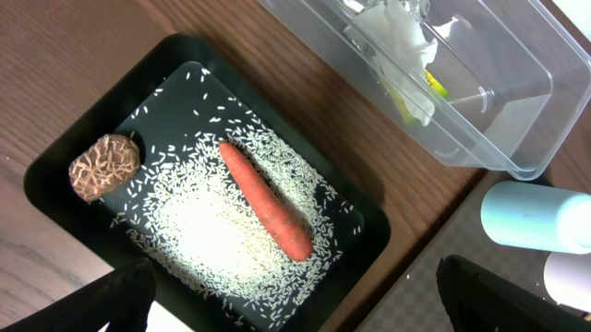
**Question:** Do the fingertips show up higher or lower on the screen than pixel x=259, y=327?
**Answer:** higher

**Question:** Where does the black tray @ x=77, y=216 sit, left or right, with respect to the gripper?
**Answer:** left

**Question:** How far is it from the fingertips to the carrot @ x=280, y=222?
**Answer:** roughly 183 mm

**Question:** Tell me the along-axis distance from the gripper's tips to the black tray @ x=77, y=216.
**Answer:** roughly 146 mm

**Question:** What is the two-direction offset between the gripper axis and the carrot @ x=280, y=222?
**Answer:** 15 mm left, 96 mm down

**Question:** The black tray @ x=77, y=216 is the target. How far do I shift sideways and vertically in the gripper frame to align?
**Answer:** 195 mm left, 83 mm down

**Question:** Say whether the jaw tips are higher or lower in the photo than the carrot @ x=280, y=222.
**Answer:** lower

